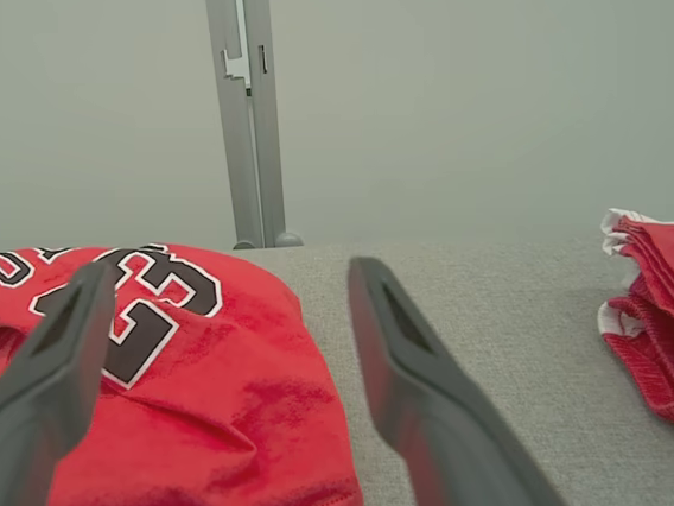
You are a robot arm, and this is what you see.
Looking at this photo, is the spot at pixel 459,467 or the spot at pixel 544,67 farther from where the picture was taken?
the spot at pixel 544,67

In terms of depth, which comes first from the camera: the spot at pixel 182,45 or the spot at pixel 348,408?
the spot at pixel 348,408

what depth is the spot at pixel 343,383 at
32.6 cm

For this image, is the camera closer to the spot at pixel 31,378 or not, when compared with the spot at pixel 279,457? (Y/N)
Y

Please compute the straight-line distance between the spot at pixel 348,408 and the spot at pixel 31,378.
24.6 cm

